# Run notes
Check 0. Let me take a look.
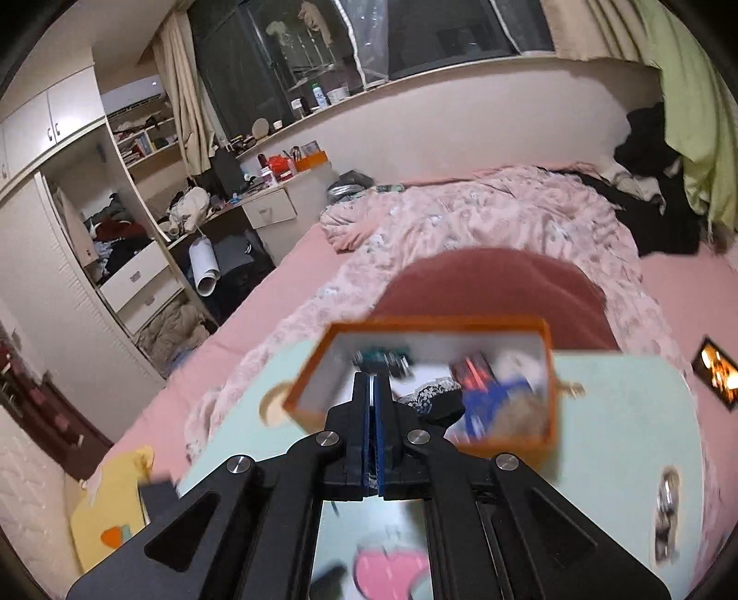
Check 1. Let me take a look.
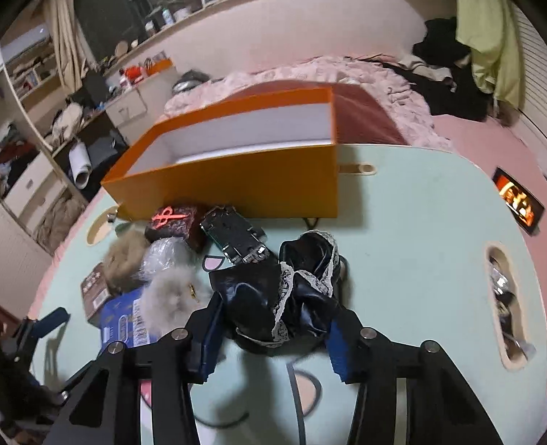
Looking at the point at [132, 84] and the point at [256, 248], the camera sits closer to the point at [256, 248].
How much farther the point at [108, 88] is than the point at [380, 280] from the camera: 112 cm.
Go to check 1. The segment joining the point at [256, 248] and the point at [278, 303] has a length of 5 cm.
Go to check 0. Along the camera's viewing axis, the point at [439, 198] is 88 cm out.
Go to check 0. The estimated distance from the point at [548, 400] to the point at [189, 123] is 225 cm.
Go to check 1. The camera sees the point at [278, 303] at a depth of 10 cm.
